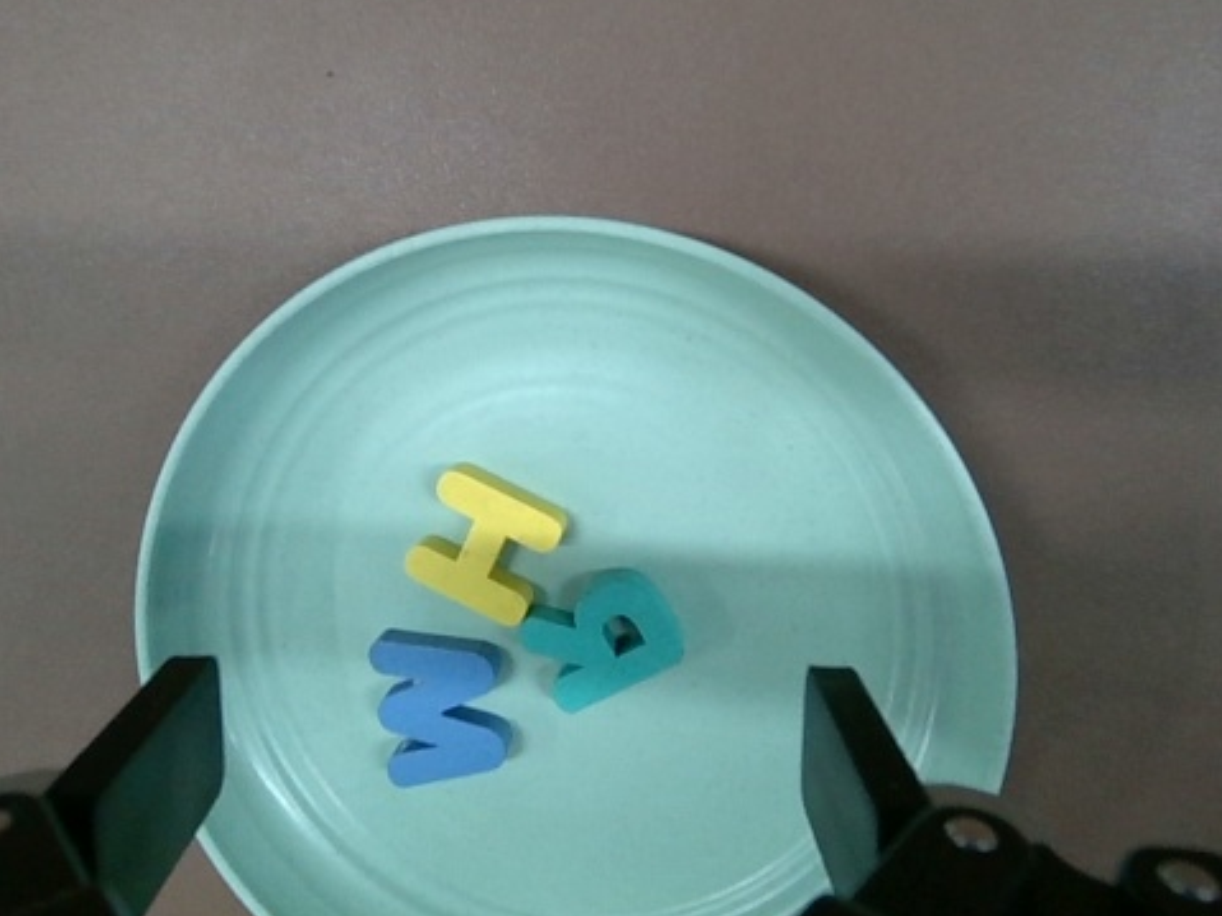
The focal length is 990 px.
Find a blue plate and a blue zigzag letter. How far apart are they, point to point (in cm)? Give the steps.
Blue plate: pixel (730, 445), depth ≈ 23.1 cm
Blue zigzag letter: pixel (452, 738), depth ≈ 24.4 cm
Offset in the image plane ≈ 10.0 cm
Depth offset = 24.4 - 23.1 = 1.3 cm
Total distance = sqrt(offset in the image plane^2 + depth offset^2) = sqrt(10.0^2 + 1.3^2) = 10.1 cm
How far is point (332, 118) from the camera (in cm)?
24.2
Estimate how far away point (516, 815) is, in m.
0.25
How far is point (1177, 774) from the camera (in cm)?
23.0
